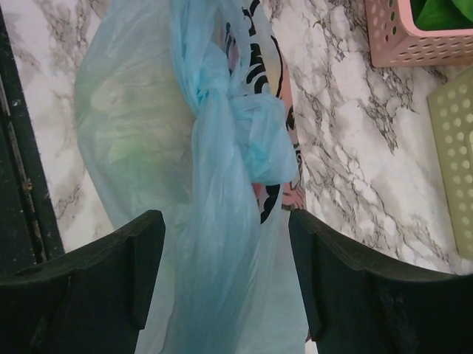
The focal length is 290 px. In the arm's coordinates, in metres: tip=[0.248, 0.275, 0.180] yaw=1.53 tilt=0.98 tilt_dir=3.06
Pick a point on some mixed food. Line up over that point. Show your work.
Mixed food: pixel (126, 140)
Going straight down, the gripper lands at: (226, 216)
Gap right in the picture ≈ -0.077 m
Gap up in the picture ≈ 0.059 m
Picture right, in the arm's axes = (cos(yaw), sin(yaw)) = (cos(1.53), sin(1.53)) = (0.041, 0.999)
Picture up, in the arm's axes = (-sin(yaw), cos(yaw)) = (-0.999, 0.041)
Move = gap right · picture right + gap up · picture up = -0.077 · (0.041, 0.999) + 0.059 · (-0.999, 0.041) = (-0.062, -0.075) m
Goal = tip + move = (0.248, 0.275) + (-0.062, -0.075) = (0.186, 0.200) m
Length of the move = √((-0.062)² + (-0.075)²) = 0.097 m
Lined up to begin with (within 0.02 m)? 0.097 ≥ 0.02, so no
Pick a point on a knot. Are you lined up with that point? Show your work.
Knot: pixel (255, 129)
Going straight down, the gripper lands at: (226, 216)
Gap right in the picture ≈ 0.015 m
Gap up in the picture ≈ 0.046 m
Picture right, in the arm's axes = (cos(yaw), sin(yaw)) = (cos(1.53), sin(1.53)) = (0.041, 0.999)
Picture up, in the arm's axes = (-sin(yaw), cos(yaw)) = (-0.999, 0.041)
Move = gap right · picture right + gap up · picture up = 0.015 · (0.041, 0.999) + 0.046 · (-0.999, 0.041) = (-0.045, 0.017) m
Goal = tip + move = (0.248, 0.275) + (-0.045, 0.017) = (0.203, 0.292) m
Length of the move = √((-0.045)² + 0.017²) = 0.048 m
Lined up (within 0.02 m)? 0.048 ≥ 0.02, so no
